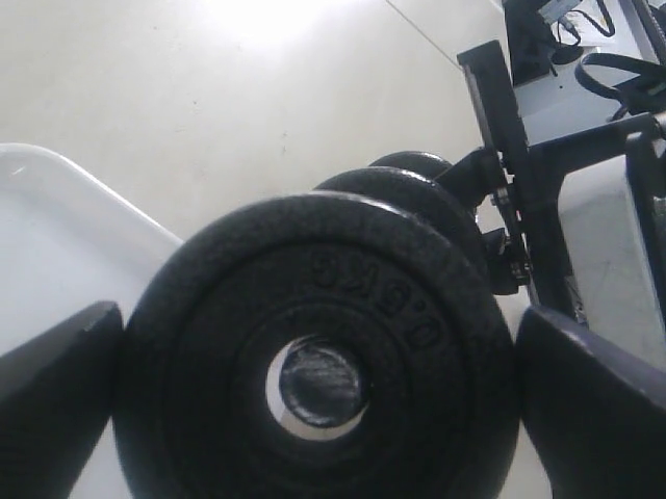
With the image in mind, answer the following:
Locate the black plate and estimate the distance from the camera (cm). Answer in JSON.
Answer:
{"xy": [188, 353], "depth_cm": 10.2}

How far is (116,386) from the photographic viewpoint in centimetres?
10.4

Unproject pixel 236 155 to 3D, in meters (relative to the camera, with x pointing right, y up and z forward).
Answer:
(-0.065, 0.050, 0.356)

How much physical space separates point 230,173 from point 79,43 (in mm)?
119

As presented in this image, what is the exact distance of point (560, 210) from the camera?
0.188 m

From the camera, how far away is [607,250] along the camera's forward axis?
0.178 m

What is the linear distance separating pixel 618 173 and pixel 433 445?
121mm

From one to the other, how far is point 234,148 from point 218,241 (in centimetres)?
26.5

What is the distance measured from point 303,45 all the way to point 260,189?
7.05 inches

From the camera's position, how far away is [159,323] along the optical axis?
0.334ft

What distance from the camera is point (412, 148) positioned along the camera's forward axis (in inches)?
19.80

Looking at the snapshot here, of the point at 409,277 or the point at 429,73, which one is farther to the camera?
the point at 429,73

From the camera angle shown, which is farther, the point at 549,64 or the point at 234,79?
the point at 549,64

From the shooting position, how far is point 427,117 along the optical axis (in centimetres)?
54.7

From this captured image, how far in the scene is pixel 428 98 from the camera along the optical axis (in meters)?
0.570

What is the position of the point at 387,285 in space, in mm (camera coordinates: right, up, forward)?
(11, -12, 102)

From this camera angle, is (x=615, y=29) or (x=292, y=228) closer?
(x=292, y=228)

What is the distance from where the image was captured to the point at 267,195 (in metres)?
0.356
